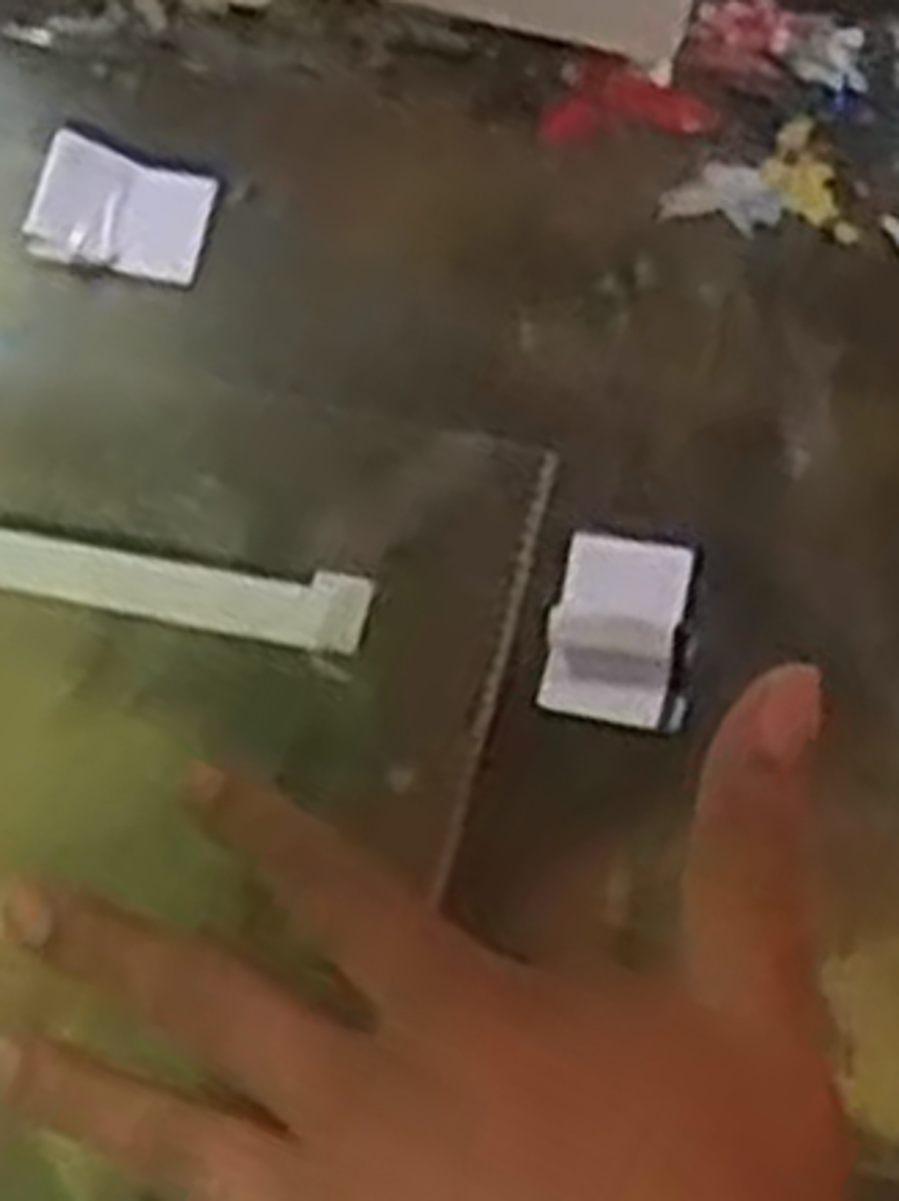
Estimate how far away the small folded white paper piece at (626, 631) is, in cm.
47.0
